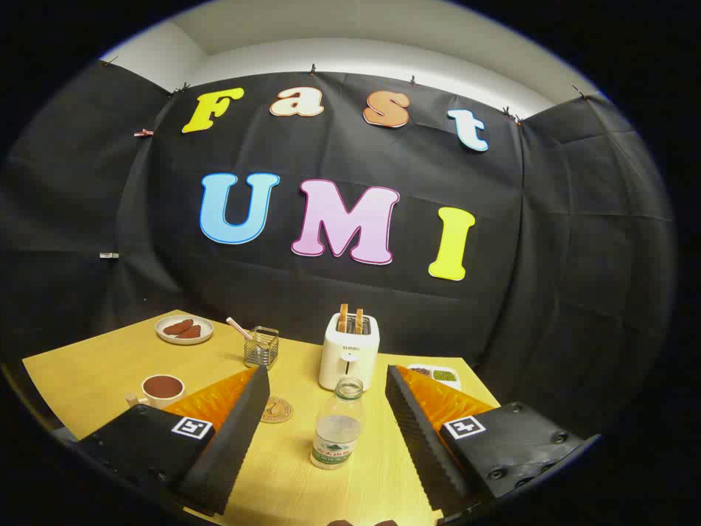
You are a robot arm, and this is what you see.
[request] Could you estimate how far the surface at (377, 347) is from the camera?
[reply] Around 50.0 cm
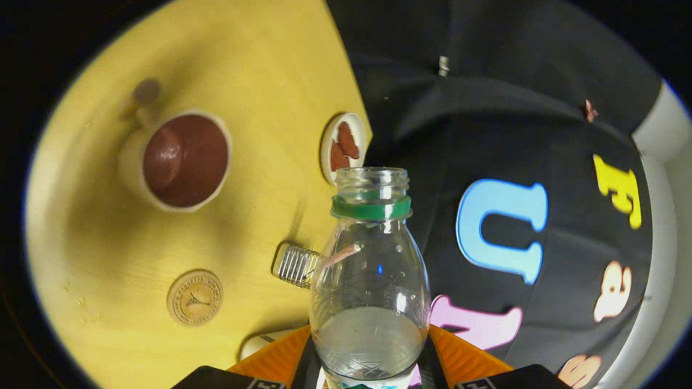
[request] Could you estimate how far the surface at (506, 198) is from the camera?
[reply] Around 61.0 cm
